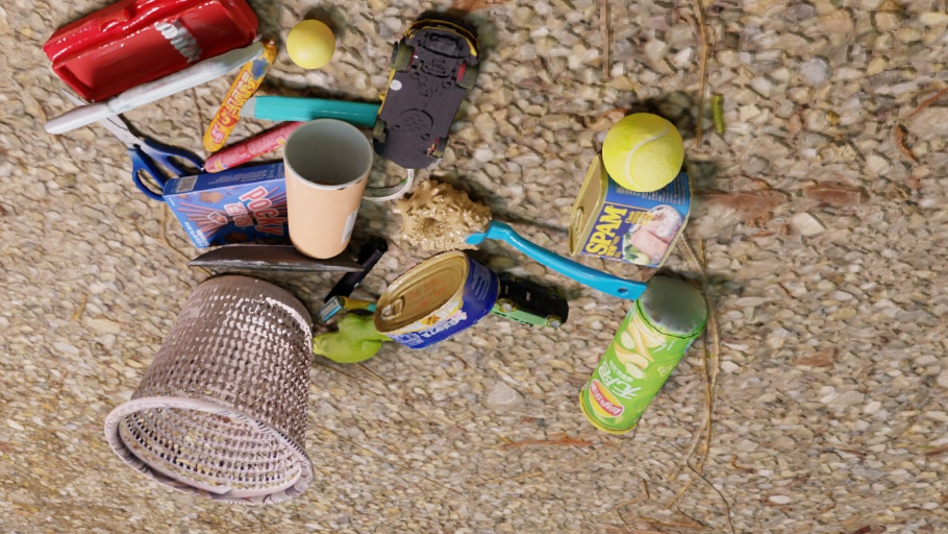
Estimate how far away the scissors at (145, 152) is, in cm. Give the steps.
Edge pixels: (102, 120), (203, 171)
True size across the line of sight: about 11.2 cm
Apparent size = sqrt((203 - 102)^2 + (171 - 120)^2) = 113 px
Focal length: about 960 px
Depth = focal length * true size / apparent size = 960 * 11.2 / 113 = 95.2 cm
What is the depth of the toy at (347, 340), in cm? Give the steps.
Edge pixels: (318, 355), (372, 313)
True size across the line of sight: about 8.0 cm
Apparent size = sqrt((372 - 318)^2 + (355 - 313)^2) = 68 px
Depth = focal length * true size / apparent size = 960 * 8.0 / 68 = 112.9 cm
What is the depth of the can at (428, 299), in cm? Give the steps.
Edge pixels: (376, 330), (492, 271)
True size across the line of sight: about 13.6 cm
Apparent size = sqrt((492 - 376)^2 + (330 - 271)^2) = 130 px
Depth = focal length * true size / apparent size = 960 * 13.6 / 130 = 100.4 cm
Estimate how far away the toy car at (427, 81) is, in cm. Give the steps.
Edge pixels: (445, 14), (410, 169)
True size across the line of sight: about 13.4 cm
Apparent size = sqrt((445 - 410)^2 + (169 - 14)^2) = 159 px
Depth = focal length * true size / apparent size = 960 * 13.4 / 159 = 80.9 cm
